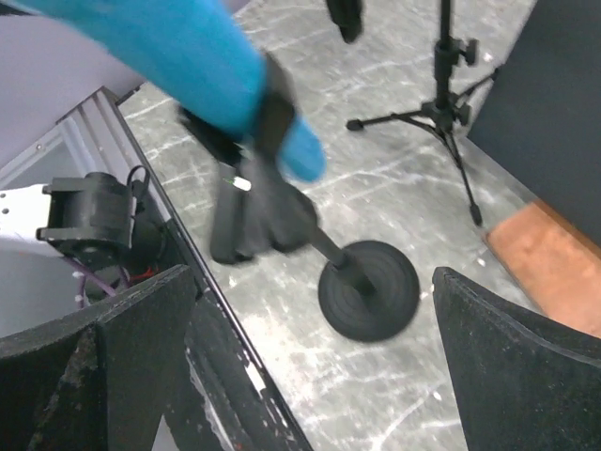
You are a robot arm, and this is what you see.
The along-axis distance from the fingertips to the wooden board at (589, 295) works out to eleven centimetres.
Lining my fingers up with the tripod stand at (447, 110) takes a sideways move of thirteen centimetres right.
The tripod stand at (447, 110) is at a depth of forty-one centimetres.
The wooden board at (589, 295) lies to the gripper's right.
